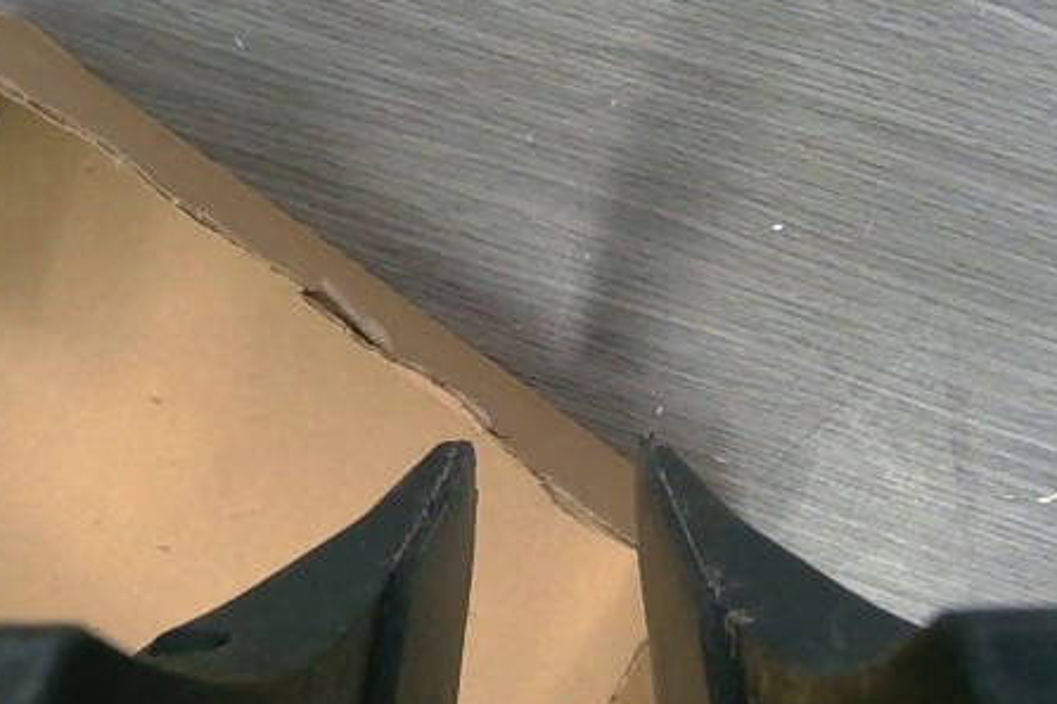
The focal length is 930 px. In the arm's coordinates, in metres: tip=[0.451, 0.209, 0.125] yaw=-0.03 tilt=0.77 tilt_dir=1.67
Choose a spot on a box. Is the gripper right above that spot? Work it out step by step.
Box: at (107, 392)
Spot straight below the gripper: (606, 368)
Gap right in the picture: about -0.149 m
Gap up in the picture: about -0.009 m
Picture right, in the arm's axes = (cos(yaw), sin(yaw)) = (cos(-0.03), sin(-0.03)) = (1.000, -0.030)
Picture up, in the arm's axes = (-sin(yaw), cos(yaw)) = (0.030, 1.000)
Move = gap right * picture right + gap up * picture up = -0.149 * (1.000, -0.030) + (-0.009) * (0.030, 1.000) = (-0.149, -0.005) m
New position = tip + move = (0.451, 0.209) + (-0.149, -0.005) = (0.302, 0.204) m
Distance to move = sqrt((-0.149)^2 + (-0.005)^2) = 0.149 m
Lined up (within 0.02 m)? 0.149 >= 0.02, so no
